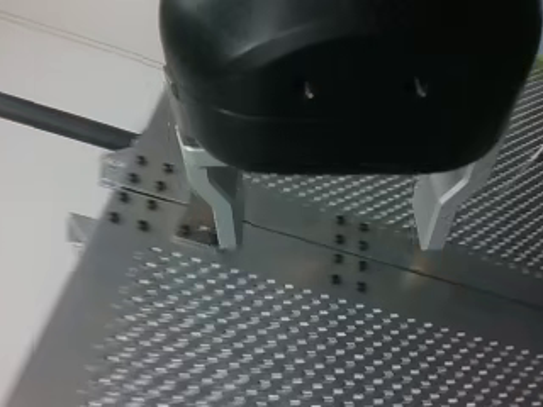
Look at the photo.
Between the point at (53, 251) and the point at (355, 226), the lens is nearest to the point at (53, 251).
Measured from the camera, the farther of the point at (537, 372) and the point at (136, 107) is the point at (136, 107).
The image puts the point at (313, 248) at a depth of 57.5 cm.
